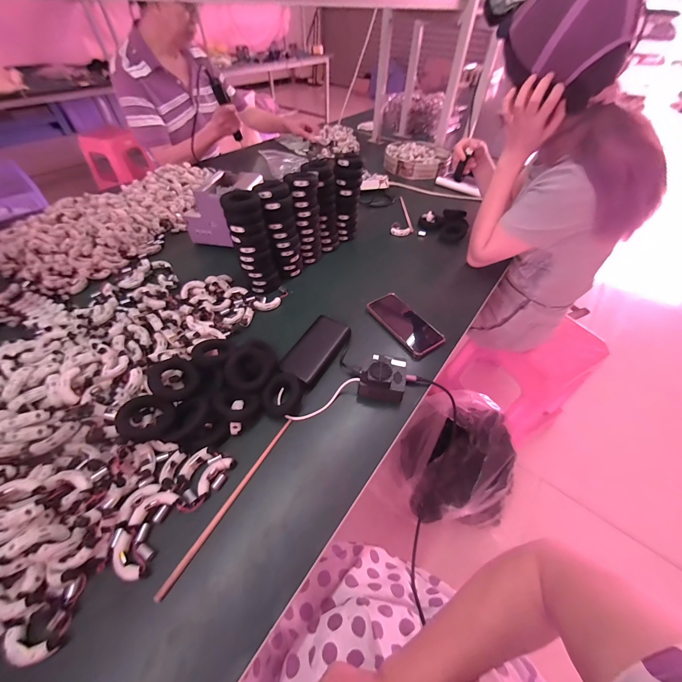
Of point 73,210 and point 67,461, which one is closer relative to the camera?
point 67,461

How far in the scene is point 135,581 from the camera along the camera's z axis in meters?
0.326

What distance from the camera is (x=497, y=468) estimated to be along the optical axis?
0.932 m

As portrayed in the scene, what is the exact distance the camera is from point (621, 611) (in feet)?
3.234

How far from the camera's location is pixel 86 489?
14.16 inches

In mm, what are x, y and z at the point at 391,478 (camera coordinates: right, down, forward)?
(171, 463, 971)

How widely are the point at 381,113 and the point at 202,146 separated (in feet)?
2.576

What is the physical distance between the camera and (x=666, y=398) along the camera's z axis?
1837 mm

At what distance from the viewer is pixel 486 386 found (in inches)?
57.28

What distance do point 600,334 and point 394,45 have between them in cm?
195.4

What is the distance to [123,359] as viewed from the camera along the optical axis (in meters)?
0.481

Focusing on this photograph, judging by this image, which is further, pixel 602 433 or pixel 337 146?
pixel 602 433

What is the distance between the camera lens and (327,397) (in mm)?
510

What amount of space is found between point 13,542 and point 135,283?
50.4cm

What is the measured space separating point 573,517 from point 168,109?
2209 millimetres

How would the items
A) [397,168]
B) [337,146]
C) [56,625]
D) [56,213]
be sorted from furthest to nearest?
[337,146] > [397,168] > [56,213] > [56,625]

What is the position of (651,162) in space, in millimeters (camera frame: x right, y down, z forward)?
(503, -290, 469)

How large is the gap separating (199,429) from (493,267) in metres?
0.768

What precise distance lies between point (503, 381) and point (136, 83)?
74.69 inches

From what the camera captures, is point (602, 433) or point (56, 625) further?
point (602, 433)

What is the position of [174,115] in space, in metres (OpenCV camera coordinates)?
(-0.647, -0.875, 1.122)

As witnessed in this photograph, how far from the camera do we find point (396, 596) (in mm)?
420

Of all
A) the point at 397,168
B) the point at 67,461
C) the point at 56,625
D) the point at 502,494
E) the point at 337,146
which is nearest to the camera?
the point at 56,625
